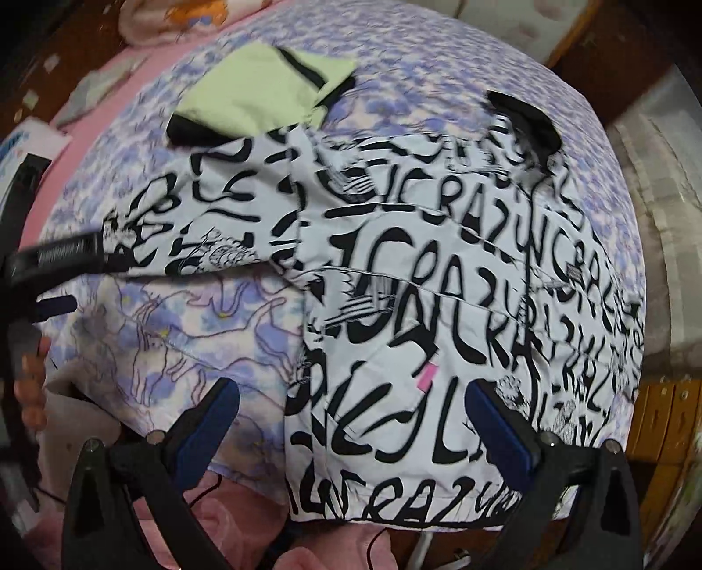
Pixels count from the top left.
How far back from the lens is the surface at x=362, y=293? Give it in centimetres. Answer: 32.0 cm.
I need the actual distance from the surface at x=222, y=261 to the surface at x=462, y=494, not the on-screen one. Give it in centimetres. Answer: 45.6 cm.
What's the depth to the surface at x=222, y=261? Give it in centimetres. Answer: 30.3 cm.
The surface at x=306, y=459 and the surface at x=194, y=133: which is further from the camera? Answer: The surface at x=194, y=133.
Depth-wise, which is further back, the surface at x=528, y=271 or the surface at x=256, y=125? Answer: The surface at x=528, y=271.
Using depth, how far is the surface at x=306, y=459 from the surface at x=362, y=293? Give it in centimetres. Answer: 21.1 cm.
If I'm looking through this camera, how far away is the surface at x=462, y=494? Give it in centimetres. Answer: 28.6 cm.
